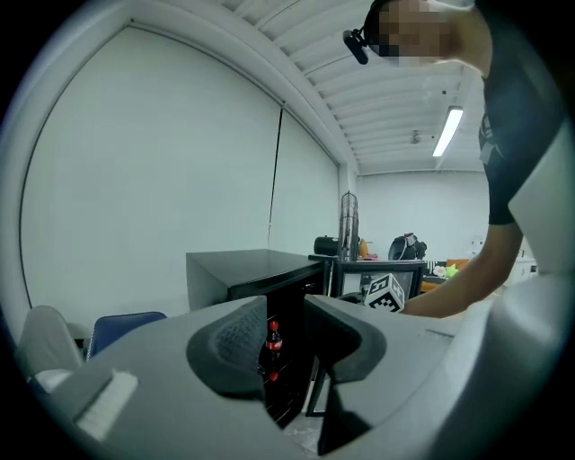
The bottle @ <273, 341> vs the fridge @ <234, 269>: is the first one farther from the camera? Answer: Yes.
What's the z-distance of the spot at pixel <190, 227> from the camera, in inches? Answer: 27.3 inches.
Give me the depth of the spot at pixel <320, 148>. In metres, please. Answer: 1.907 metres.
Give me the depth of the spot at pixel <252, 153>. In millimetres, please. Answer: 987 millimetres.
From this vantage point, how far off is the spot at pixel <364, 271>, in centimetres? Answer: 42.0 centimetres.
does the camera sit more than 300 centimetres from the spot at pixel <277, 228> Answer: No.
